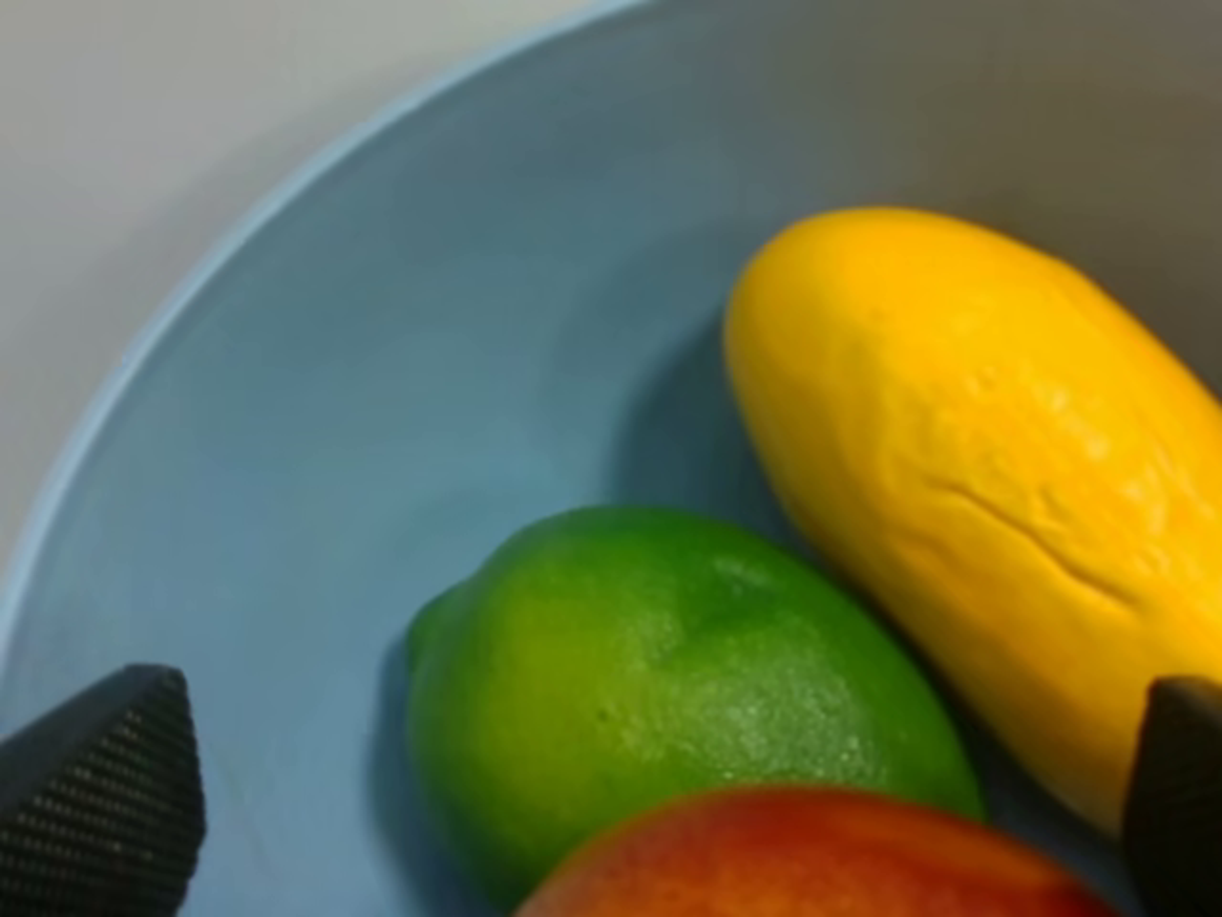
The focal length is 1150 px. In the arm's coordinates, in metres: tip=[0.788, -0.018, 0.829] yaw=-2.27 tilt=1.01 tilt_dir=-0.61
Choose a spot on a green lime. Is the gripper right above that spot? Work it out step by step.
Green lime: at (671, 667)
Where the gripper would land: (675, 811)
Gap right in the picture ~ 0.001 m
Gap up in the picture ~ 0.018 m
Picture right, in the arm's axes = (cos(yaw), sin(yaw)) = (cos(-2.27), sin(-2.27)) = (-0.644, -0.765)
Picture up, in the arm's axes = (-sin(yaw), cos(yaw)) = (0.765, -0.644)
Move = gap right * picture right + gap up * picture up = 0.001 * (-0.644, -0.765) + 0.018 * (0.765, -0.644) = (0.013, -0.012) m
New position = tip + move = (0.788, -0.018) + (0.013, -0.012) = (0.801, -0.030) m
Length of the move = sqrt(0.013**2 + (-0.012)**2) = 0.018 m
Lined up (within 0.02 m)? 0.018 < 0.02, so yes
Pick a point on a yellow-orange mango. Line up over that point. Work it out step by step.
Yellow-orange mango: at (972, 478)
Where the gripper would land: (675, 811)
Gap right in the picture ~ 0.042 m
Gap up in the picture ~ 0.040 m
Picture right, in the arm's axes = (cos(yaw), sin(yaw)) = (cos(-2.27), sin(-2.27)) = (-0.644, -0.765)
Picture up, in the arm's axes = (-sin(yaw), cos(yaw)) = (0.765, -0.644)
Move = gap right * picture right + gap up * picture up = 0.042 * (-0.644, -0.765) + 0.040 * (0.765, -0.644) = (0.004, -0.058) m
New position = tip + move = (0.788, -0.018) + (0.004, -0.058) = (0.792, -0.076) m
Length of the move = sqrt(0.004**2 + (-0.058)**2) = 0.058 m
Lined up to begin with (within 0.02 m)? 0.058 >= 0.02, so no
